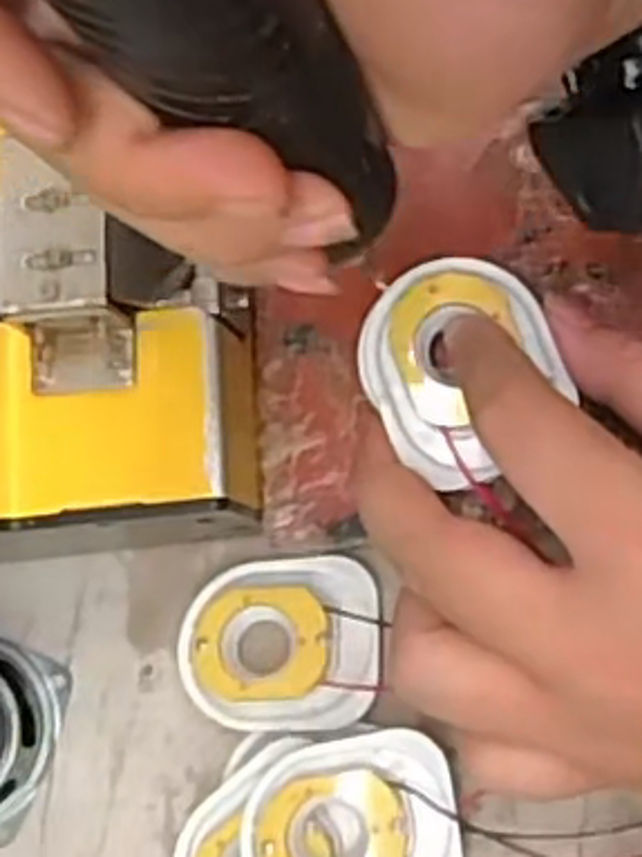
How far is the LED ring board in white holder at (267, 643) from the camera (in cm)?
36.4
